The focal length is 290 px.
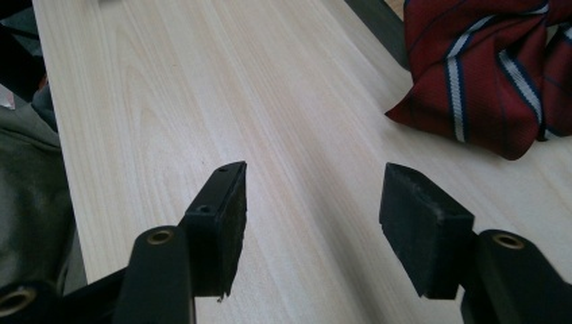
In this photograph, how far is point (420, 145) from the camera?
16.2 centimetres

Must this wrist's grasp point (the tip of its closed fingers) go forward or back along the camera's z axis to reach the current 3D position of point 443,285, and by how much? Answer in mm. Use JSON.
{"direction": "back", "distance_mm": 38}

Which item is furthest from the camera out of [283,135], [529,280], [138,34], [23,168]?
[23,168]

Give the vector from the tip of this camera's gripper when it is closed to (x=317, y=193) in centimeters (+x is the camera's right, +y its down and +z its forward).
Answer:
(0.9, 0.9, 5.3)

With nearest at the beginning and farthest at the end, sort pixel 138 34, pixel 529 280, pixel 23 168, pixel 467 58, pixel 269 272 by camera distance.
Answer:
pixel 529 280
pixel 467 58
pixel 269 272
pixel 138 34
pixel 23 168

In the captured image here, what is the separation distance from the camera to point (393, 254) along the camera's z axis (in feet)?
0.49

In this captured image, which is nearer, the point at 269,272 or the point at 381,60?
the point at 269,272

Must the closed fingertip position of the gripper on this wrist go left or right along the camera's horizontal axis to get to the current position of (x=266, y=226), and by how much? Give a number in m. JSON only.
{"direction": "left", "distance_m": 0.019}

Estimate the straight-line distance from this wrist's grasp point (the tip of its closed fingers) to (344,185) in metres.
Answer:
0.06

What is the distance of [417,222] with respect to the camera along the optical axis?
0.260 ft

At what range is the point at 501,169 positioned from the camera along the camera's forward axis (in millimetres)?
150

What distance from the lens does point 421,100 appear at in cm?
13.9

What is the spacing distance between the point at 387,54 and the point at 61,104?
0.24 m

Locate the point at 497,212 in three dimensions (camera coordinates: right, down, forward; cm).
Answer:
(10.6, 2.5, 14.5)

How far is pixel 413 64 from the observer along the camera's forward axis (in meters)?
0.14

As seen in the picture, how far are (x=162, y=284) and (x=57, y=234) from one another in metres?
0.28

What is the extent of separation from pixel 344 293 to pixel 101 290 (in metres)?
0.12

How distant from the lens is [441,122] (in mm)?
143

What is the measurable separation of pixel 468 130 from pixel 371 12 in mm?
103

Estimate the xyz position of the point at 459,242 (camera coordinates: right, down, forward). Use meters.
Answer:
(0.042, 0.019, 0.070)

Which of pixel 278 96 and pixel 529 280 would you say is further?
pixel 278 96

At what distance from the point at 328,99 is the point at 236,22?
9.4cm

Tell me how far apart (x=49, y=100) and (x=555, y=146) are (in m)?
0.41

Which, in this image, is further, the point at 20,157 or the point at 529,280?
the point at 20,157

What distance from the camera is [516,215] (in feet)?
0.47

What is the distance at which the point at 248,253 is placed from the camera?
0.533ft

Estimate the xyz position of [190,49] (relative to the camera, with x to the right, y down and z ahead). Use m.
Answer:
(-0.069, -0.083, 0.213)
